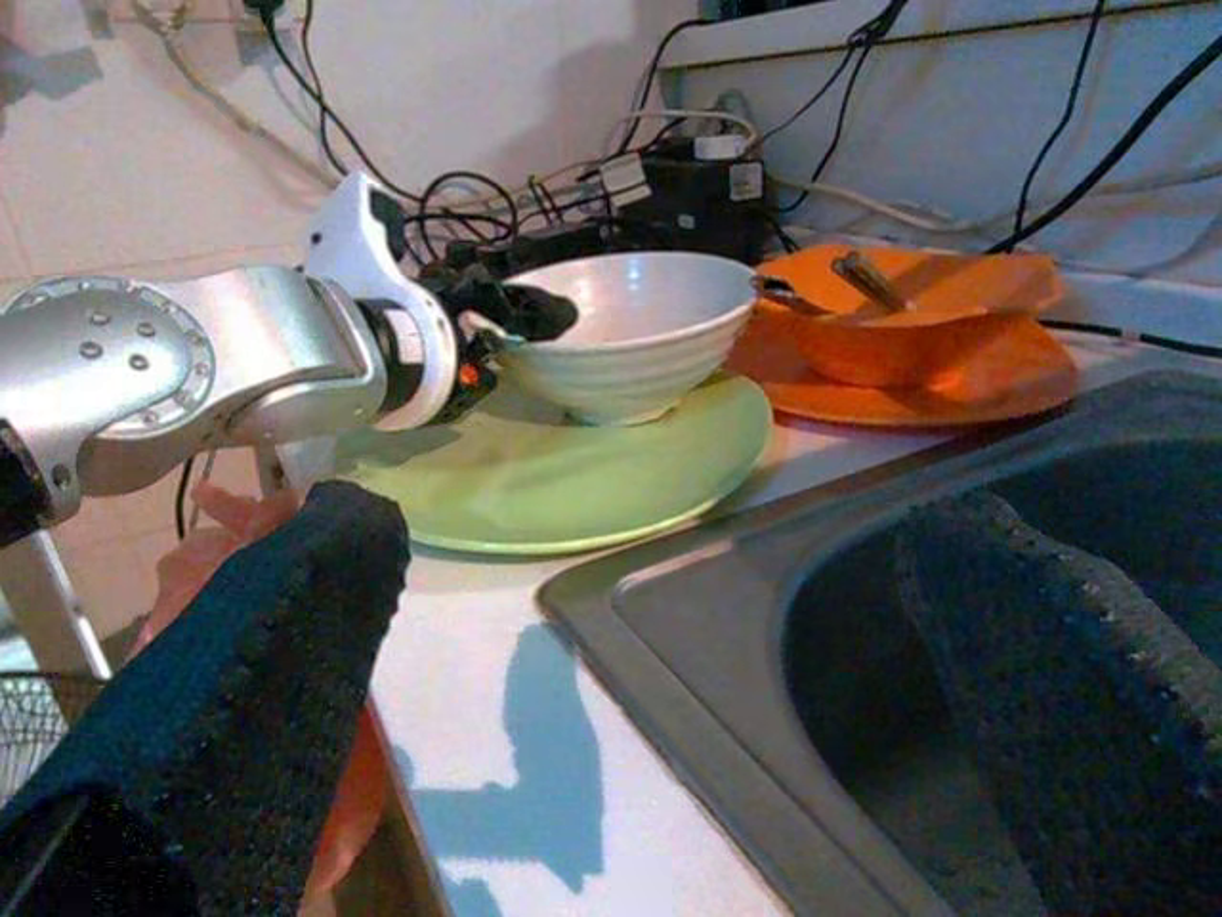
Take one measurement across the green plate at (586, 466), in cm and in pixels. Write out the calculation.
Real size ≈ 20.3 cm
Endpoints: (345, 477), (757, 459)
Size in pixels = √((757 − 345)² + (477 − 459)²) = 412 px
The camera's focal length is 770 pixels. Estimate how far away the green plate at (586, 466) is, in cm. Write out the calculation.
Depth = focal length × real size / size in pixels = 770 × 20.3 / 412 = 37.9 cm
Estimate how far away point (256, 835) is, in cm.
6.6
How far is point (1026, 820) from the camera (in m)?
0.078
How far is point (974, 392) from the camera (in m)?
0.430
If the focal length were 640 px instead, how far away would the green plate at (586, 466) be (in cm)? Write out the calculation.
Depth = focal length × real size / size in pixels = 640 × 20.3 / 412 = 31.5 cm
